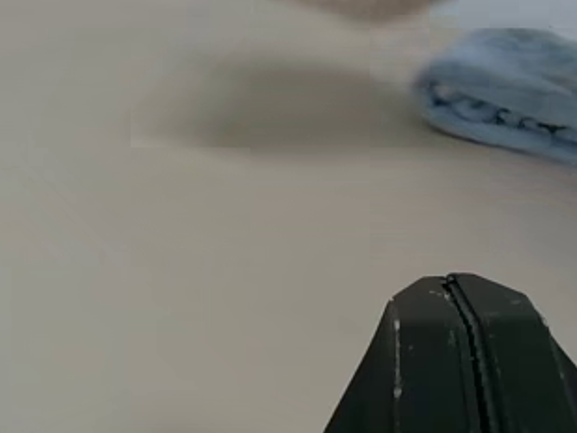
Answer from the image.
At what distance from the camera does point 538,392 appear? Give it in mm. 66
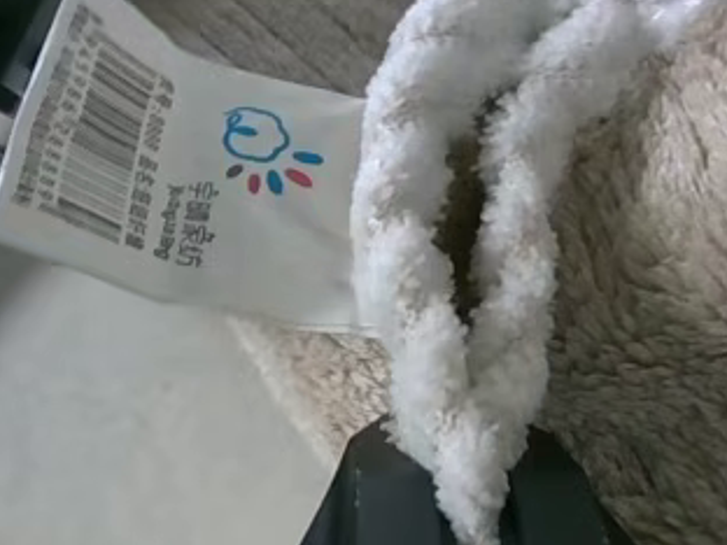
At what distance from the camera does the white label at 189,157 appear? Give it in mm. 135
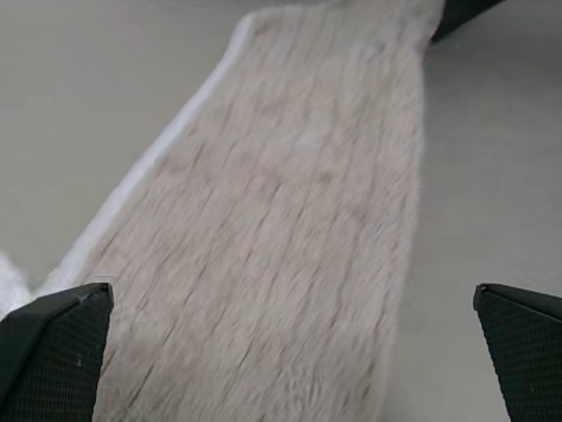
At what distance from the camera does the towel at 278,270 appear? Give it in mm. 179
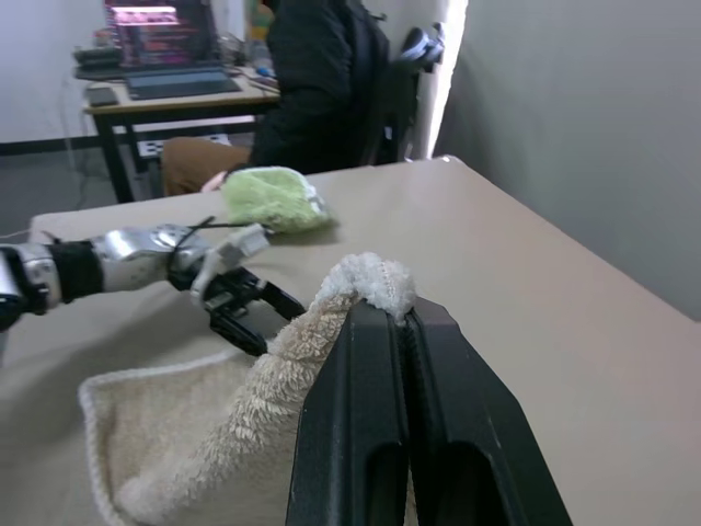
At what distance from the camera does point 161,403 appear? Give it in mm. 388
